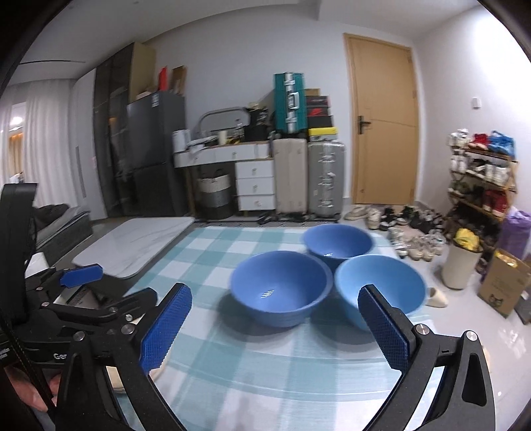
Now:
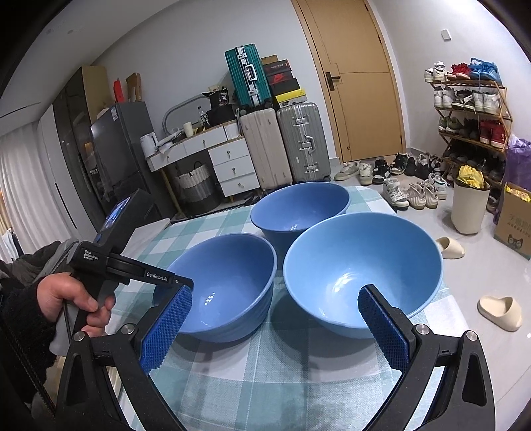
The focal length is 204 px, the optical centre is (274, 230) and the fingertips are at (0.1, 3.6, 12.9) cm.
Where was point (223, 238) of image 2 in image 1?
[283, 253]
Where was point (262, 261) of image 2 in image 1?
[315, 276]
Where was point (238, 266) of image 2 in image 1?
[291, 275]
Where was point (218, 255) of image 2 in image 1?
[277, 264]
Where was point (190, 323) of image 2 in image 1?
[252, 304]
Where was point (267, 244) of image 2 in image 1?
[321, 266]
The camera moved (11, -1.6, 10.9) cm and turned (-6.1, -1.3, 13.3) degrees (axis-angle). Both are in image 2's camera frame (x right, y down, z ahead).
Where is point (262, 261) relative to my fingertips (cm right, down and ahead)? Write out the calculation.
In image 1: (315, 276)
Lens distortion: small
Without the rotation = (315, 276) rotated by (6.1, 1.3, -13.3) degrees = (326, 243)
Disparity in x = 326 − 262 = 64 px
Pixels from centre = 326 − 274 = 52 px
Depth = (focal length × move right − pixels from centre × move ahead) / disparity = (204 × 11 − 52 × 10.9) / 64 = (2244 − 566.8) / 64 = 1677.2 / 64 = 26.2 cm
Right of the camera = (x − centre x) × depth / focal length = (262 − 274) × 26.2 / 204 = -1.5 cm
Down from the camera = (y − centre y) × depth / focal length = (261 − 230) × 26.2 / 204 = 4.0 cm
From the fingertips = (right, down, depth) − fingertips = (-1.5, 4.0, 26.2) − (0.1, 3.6, 12.9) = (-1.6, 0.4, 13.3) cm
Would the fingertips close on that exact spot? no
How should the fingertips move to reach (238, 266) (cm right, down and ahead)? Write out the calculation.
In image 1: (291, 275)
Lens distortion: small
Without the rotation = (291, 275) rotated by (6.1, 1.3, -13.3) degrees = (303, 247)
Disparity in x = 303 − 238 = 65 px
Pixels from centre = 303 − 274 = 29 px
Depth = (focal length × move right − pixels from centre × move ahead) / disparity = (204 × 11 − 29 × 10.9) / 65 = (2244 − 316.1) / 65 = 1927.9 / 65 = 29.7 cm
Right of the camera ≈ -5.3 cm
Down from the camera ≈ 5.4 cm
From the fingertips = (right, down, depth) − fingertips = (-5.3, 5.4, 29.7) − (0.1, 3.6, 12.9) = (-5.4, 1.8, 16.8) cm
Would the fingertips close on that exact spot? no
